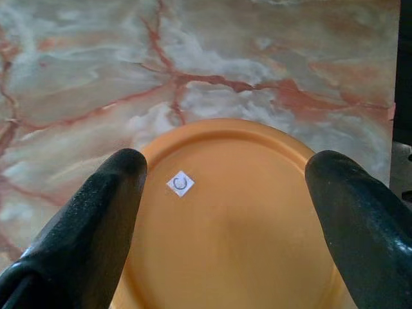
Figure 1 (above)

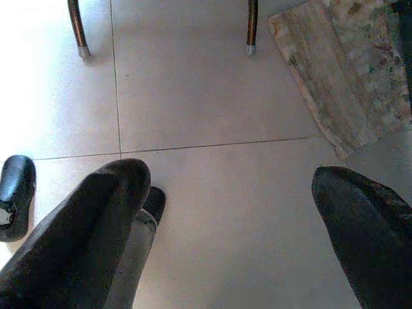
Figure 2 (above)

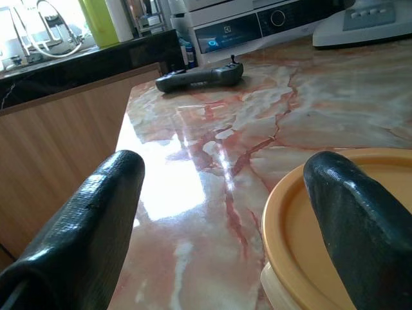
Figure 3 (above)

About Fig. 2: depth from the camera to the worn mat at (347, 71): 67.8 centimeters
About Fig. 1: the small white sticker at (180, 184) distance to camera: 14.6 centimeters
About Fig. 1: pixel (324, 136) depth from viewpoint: 23.4 centimeters
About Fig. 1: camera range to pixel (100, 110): 23.6 centimeters
